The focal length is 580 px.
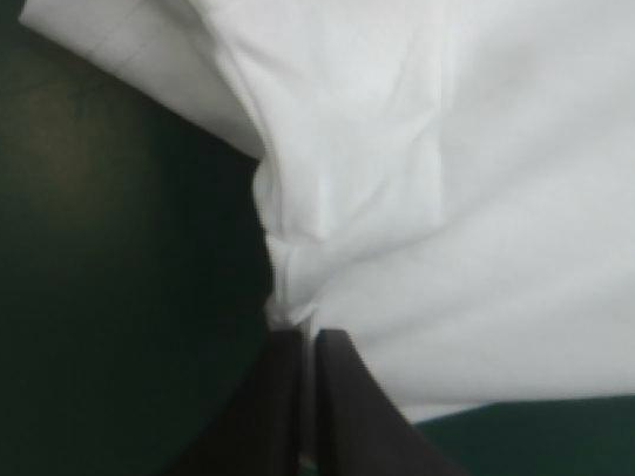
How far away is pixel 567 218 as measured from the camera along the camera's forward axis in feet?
0.517

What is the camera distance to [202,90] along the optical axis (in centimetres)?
12.9

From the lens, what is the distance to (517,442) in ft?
0.600

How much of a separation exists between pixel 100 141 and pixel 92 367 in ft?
0.224

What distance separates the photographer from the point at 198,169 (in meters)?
0.147

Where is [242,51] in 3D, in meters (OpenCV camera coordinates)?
(-0.016, -0.040, 0.122)

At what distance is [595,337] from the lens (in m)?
0.165

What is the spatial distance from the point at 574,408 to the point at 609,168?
0.073 meters

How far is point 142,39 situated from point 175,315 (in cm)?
7.6

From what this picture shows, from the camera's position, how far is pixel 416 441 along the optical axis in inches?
3.09

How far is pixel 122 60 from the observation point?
0.126 m

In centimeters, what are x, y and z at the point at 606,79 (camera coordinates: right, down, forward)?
(7.4, -4.1, 15.1)

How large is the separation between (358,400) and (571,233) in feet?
0.316

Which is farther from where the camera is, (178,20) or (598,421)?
(598,421)

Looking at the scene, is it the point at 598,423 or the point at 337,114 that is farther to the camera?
the point at 598,423

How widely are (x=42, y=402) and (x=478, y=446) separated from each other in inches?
5.20

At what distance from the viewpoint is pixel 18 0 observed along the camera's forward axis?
0.130 metres

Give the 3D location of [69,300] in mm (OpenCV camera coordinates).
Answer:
(-69, 17, 161)

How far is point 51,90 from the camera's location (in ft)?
0.454

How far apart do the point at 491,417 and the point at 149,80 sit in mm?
136
